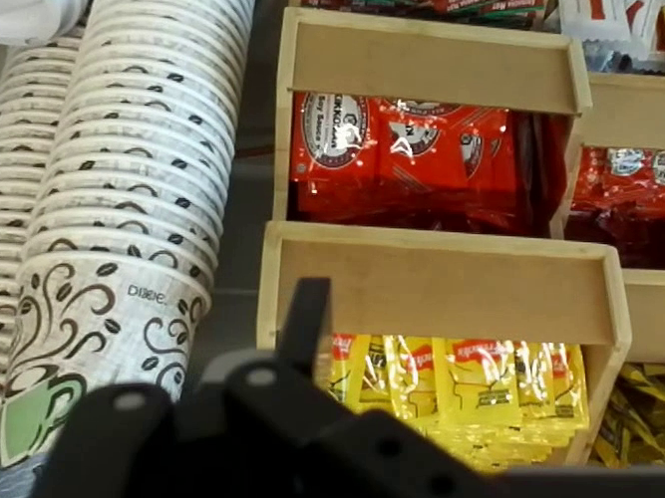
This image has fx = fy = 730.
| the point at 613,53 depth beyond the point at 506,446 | 81 mm. |
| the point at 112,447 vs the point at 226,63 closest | The point at 112,447. |
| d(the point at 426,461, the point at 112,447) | 42 mm. |
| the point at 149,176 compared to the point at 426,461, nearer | The point at 426,461. |
